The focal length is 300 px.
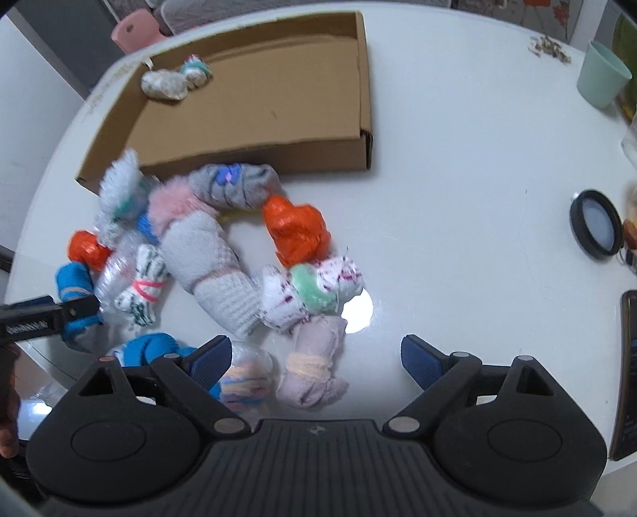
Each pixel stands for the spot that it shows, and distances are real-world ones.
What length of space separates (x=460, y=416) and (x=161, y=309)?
23.8cm

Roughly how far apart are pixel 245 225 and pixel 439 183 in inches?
6.51

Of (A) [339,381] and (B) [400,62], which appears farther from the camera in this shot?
(B) [400,62]

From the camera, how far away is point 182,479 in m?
0.040

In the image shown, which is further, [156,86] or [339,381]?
[156,86]

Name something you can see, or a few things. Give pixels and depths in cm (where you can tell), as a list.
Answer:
- mint cup (603, 80)
- grey sock roll (215, 263): 19.2 cm
- shallow cardboard tray (279, 151): 20.7 cm
- phone (629, 370)
- black round lid (597, 225)

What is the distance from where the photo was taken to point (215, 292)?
0.188 metres

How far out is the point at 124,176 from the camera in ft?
0.657

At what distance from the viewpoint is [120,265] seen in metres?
0.208

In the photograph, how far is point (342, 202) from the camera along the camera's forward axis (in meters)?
0.231

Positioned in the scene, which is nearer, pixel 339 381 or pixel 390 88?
pixel 339 381

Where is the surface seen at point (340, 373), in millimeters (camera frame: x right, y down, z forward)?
(12, 65, 197)

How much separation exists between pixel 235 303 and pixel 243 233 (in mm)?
72

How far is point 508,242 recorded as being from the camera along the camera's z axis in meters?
0.202

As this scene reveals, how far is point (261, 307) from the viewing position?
18.7 cm

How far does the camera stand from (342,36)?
0.265 meters

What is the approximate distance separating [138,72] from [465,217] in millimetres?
431

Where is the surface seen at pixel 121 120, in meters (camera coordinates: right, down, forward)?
(-0.252, -0.199, 0.268)
